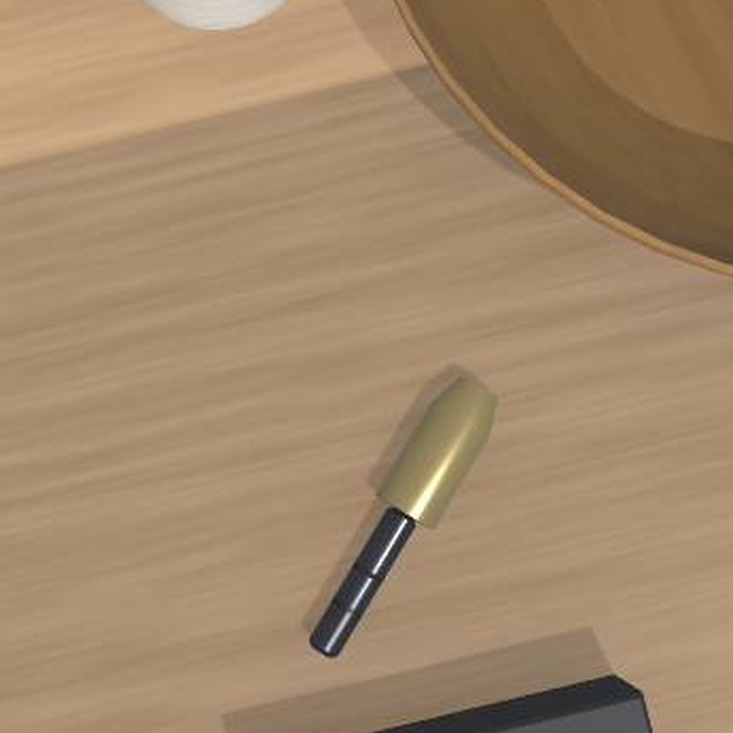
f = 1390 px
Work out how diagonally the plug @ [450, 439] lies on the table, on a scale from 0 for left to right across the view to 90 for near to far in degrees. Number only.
59

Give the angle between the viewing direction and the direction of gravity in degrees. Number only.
5

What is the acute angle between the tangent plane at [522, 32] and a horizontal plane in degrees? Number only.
41

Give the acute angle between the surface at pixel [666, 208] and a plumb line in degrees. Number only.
40

